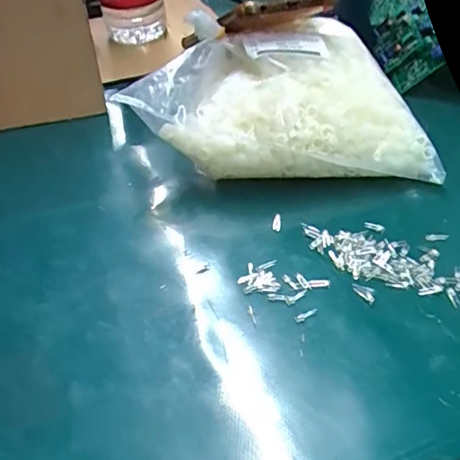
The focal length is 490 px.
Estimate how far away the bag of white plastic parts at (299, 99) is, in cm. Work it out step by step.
Edge pixels: (111, 99), (407, 106)
Physical size ≈ 22.2 cm
Size in the image = √((407 - 111)² + (106 - 99)²) = 296 px
Depth = focal length × physical size / size in the image = 490 × 22.2 / 296 = 36.8 cm
